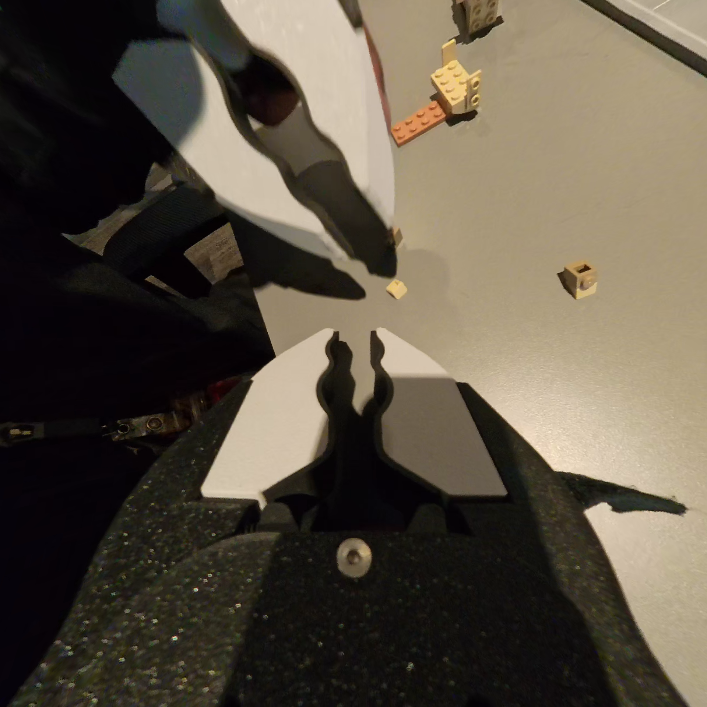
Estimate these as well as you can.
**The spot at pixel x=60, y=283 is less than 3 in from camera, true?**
no

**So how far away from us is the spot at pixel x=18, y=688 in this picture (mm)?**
It's 109 mm away.

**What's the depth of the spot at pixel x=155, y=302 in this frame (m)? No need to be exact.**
0.21 m or so.

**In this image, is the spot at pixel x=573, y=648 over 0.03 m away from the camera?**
yes

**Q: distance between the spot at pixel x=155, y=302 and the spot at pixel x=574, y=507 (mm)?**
approx 248 mm

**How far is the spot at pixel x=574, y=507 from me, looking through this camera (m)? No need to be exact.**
Depth: 0.06 m.

